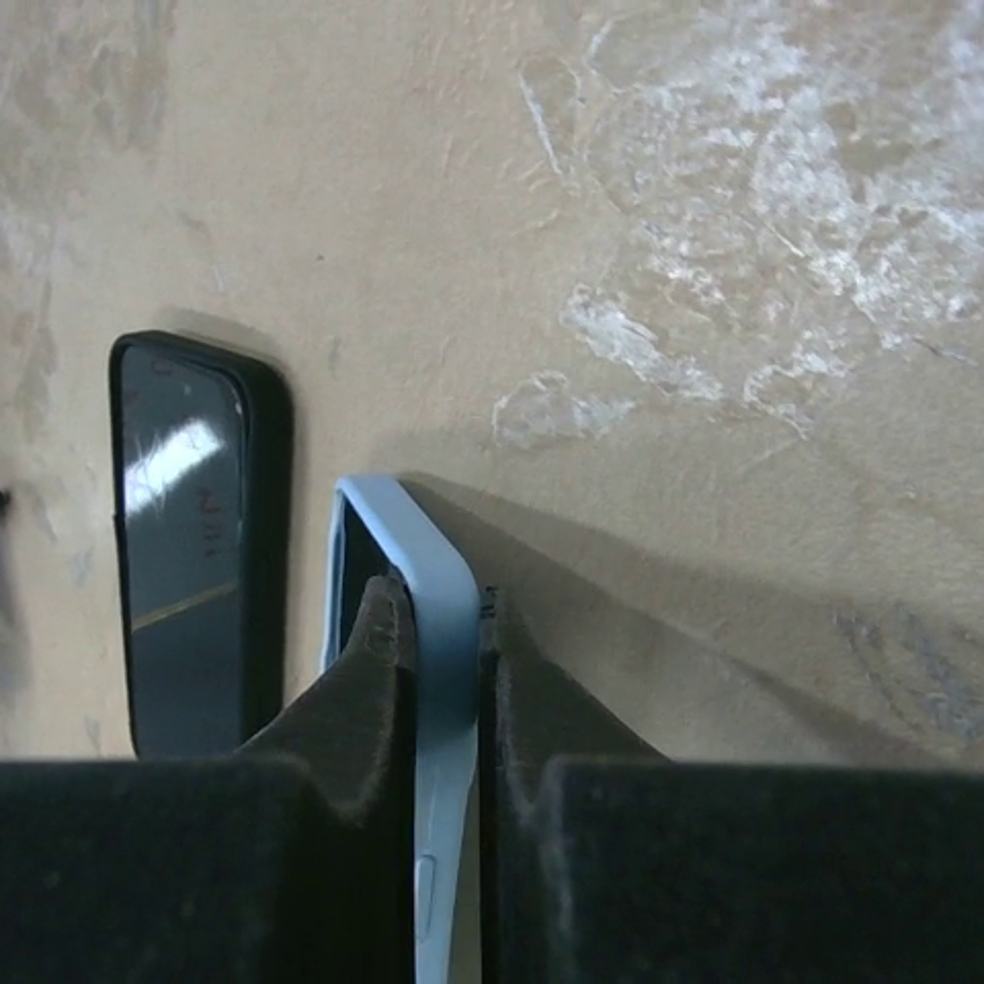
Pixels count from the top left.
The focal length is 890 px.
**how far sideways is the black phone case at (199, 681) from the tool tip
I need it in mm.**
74 millimeters to the left

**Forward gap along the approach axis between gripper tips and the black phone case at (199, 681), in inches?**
1.5 inches

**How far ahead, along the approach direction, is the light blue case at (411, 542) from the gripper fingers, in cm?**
0.7 centimeters

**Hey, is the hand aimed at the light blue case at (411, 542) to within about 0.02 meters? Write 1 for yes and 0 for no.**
1

